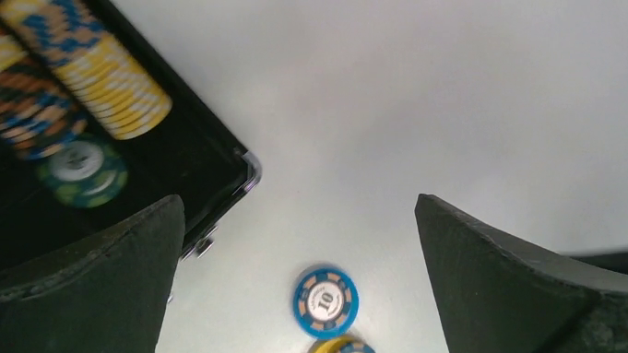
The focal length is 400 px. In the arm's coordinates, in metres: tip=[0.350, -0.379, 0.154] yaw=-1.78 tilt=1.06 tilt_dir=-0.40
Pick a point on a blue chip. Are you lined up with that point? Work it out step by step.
Blue chip: at (325, 304)
Going straight down, the gripper lands at: (241, 210)
Offset right in the image ≈ 0.060 m
Offset up in the image ≈ -0.067 m
Image right, in the arm's axes = (cos(yaw), sin(yaw)) = (cos(-1.78), sin(-1.78)) = (-0.208, -0.978)
Image up, in the arm's axes = (-sin(yaw), cos(yaw)) = (0.978, -0.208)
Move = offset right × image right + offset up × image up = 0.060 × (-0.208, -0.978) + (-0.067) × (0.978, -0.208) = (-0.078, -0.045) m
Goal = tip + move = (0.350, -0.379) + (-0.078, -0.045) = (0.272, -0.424) m
Length of the move = √((-0.078)² + (-0.045)²) = 0.090 m
Lined up (within 0.02 m)? 0.090 ≥ 0.02, so no
